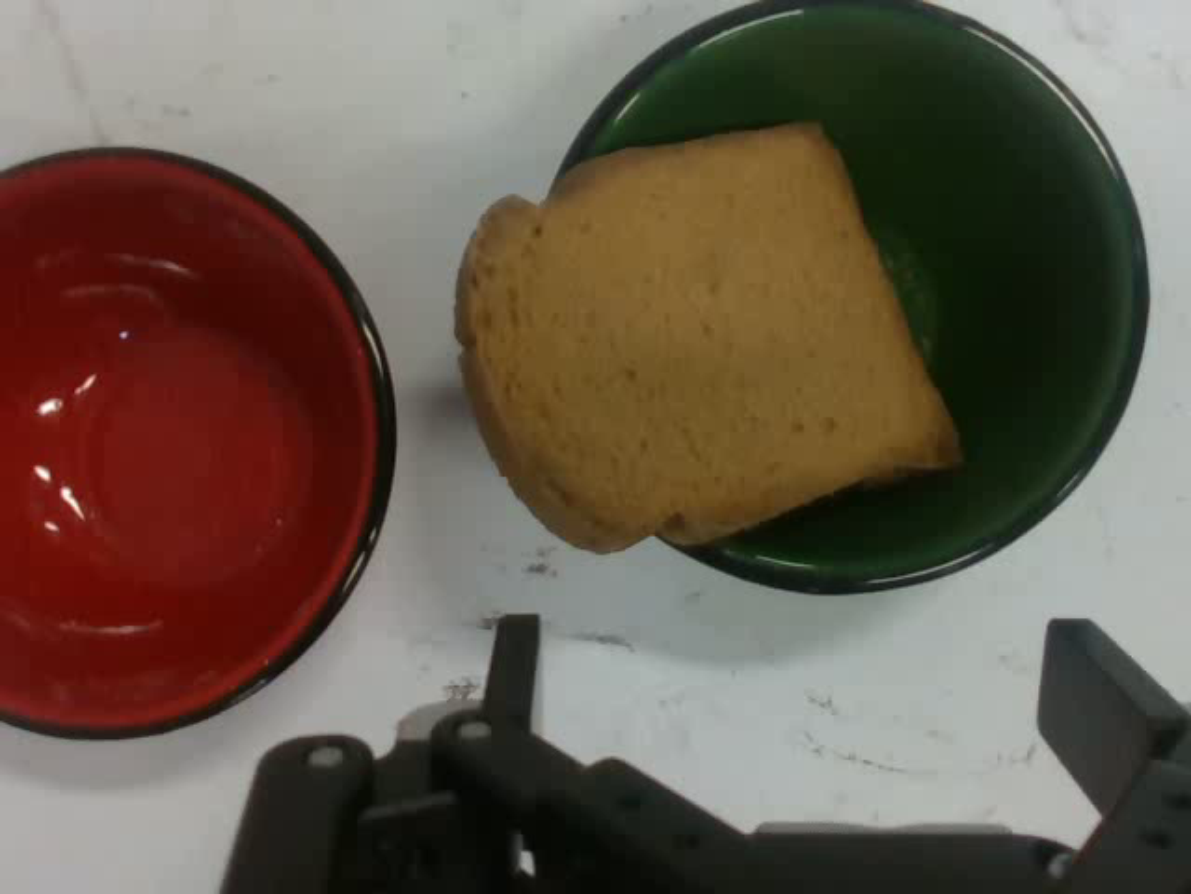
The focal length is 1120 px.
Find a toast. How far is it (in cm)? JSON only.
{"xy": [689, 345], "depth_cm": 27.0}
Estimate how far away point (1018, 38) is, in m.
0.346
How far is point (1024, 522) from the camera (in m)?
0.288
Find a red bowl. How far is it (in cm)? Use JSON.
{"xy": [168, 438], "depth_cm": 34.9}
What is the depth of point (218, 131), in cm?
35.9
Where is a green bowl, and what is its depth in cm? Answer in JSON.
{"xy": [1015, 261], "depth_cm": 31.2}
